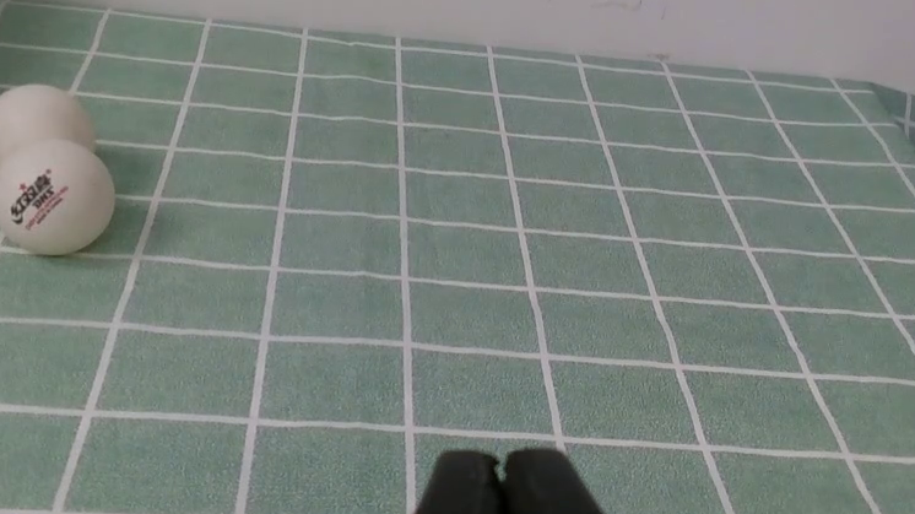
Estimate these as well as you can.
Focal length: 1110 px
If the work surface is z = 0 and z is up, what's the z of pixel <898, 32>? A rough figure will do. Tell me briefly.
Relative to the work surface, the height of pixel <898, 32> is 3 cm.
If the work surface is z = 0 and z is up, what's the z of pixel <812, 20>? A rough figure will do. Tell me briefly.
Measured up from the work surface, pixel <812, 20> is at 3 cm.
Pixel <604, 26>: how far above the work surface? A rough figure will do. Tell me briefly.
Pixel <604, 26> is 2 cm above the work surface.
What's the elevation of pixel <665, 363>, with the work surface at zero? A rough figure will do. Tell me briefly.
Measured up from the work surface, pixel <665, 363> is at 0 cm.
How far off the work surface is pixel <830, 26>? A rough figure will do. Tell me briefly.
Relative to the work surface, the height of pixel <830, 26> is 3 cm.
